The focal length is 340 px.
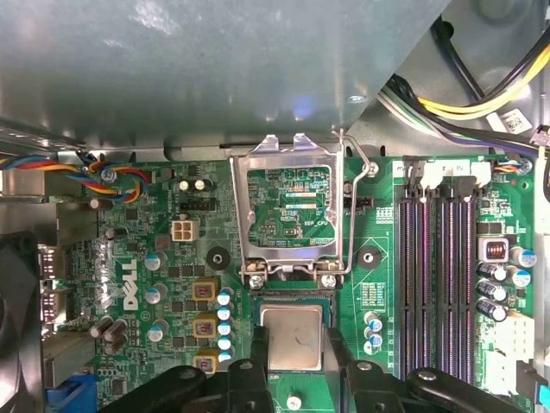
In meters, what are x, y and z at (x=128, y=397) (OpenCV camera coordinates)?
(-0.040, 0.052, 0.091)

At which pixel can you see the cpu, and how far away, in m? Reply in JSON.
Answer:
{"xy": [293, 333], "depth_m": 0.163}

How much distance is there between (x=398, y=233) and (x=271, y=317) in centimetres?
7.3

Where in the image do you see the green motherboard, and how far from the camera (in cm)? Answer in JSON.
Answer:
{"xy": [154, 224], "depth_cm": 17.3}

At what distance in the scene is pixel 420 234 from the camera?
16.2 centimetres

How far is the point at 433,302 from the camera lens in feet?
0.535

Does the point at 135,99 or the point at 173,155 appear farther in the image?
the point at 173,155

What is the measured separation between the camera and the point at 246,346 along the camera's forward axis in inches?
6.68

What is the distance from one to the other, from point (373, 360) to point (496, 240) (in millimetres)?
83

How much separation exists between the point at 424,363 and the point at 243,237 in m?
0.107

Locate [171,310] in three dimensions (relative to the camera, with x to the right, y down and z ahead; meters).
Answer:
(-0.053, 0.053, 0.172)

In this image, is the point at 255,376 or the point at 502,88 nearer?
the point at 255,376

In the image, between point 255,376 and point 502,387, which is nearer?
point 255,376

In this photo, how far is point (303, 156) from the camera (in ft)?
0.469

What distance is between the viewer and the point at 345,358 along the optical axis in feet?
0.417

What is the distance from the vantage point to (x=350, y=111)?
115 millimetres

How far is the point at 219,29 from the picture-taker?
0.059 metres

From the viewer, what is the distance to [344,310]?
6.68 inches

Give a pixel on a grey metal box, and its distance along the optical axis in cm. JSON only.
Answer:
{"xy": [213, 60], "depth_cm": 7.2}

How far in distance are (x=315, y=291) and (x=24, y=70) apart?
139 millimetres
